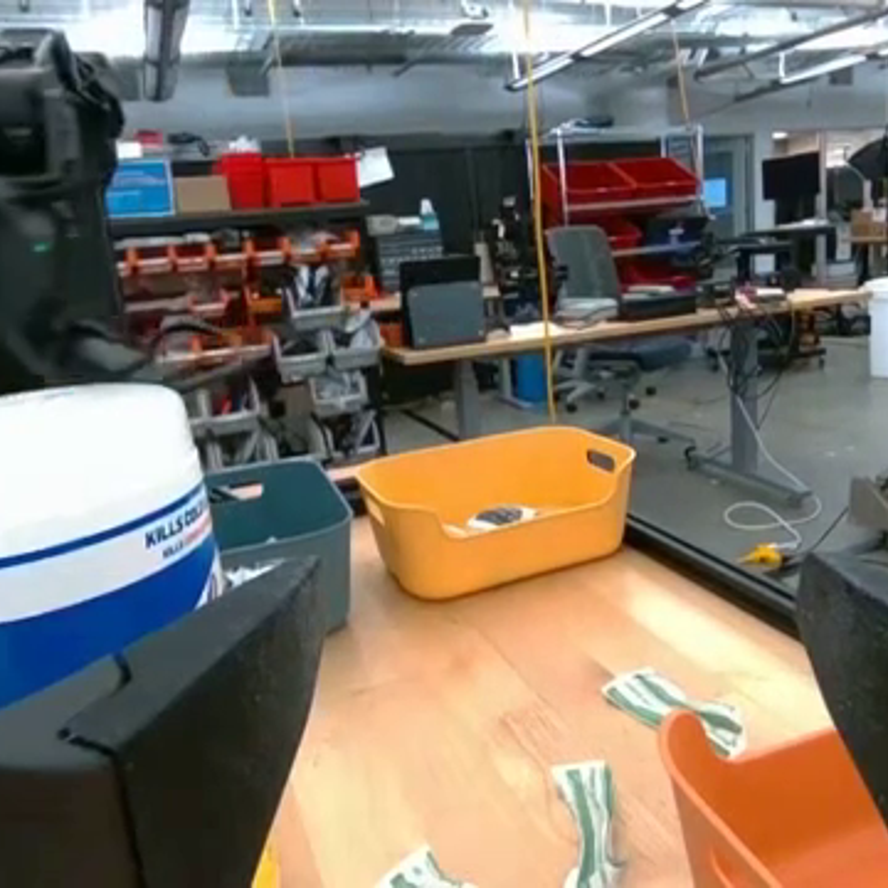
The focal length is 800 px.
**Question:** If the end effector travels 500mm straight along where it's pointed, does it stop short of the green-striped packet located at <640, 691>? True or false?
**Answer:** false

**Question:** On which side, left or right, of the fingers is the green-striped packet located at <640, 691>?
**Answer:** right

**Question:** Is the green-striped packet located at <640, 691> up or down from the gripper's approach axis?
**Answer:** down

